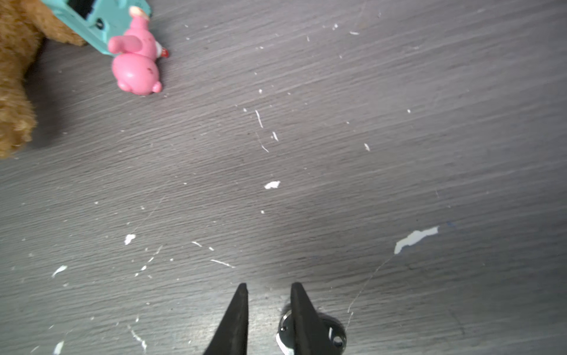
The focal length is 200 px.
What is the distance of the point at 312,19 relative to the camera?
0.184 metres

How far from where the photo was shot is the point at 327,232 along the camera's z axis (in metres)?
0.154

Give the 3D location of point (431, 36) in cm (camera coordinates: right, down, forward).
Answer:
(13.3, -11.1, 16.5)

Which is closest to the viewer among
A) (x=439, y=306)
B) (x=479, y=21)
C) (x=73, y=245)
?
(x=439, y=306)

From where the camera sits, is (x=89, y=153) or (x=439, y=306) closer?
(x=439, y=306)

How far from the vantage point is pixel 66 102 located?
8.38 inches

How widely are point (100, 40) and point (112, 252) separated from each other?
7.12 inches

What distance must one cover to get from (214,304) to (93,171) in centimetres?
16.8

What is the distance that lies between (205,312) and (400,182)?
0.593 feet

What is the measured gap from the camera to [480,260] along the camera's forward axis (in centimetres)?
13.6

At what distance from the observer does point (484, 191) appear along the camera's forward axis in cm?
14.2

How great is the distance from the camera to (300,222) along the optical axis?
15.8 cm

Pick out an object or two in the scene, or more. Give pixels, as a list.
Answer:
- black fob [326, 327]

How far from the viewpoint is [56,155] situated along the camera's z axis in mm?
204

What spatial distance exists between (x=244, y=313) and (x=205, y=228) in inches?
4.19

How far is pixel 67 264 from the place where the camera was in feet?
0.603

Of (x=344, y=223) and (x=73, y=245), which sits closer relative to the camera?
(x=344, y=223)

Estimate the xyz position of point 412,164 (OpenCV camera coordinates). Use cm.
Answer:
(10.9, -1.0, 15.2)
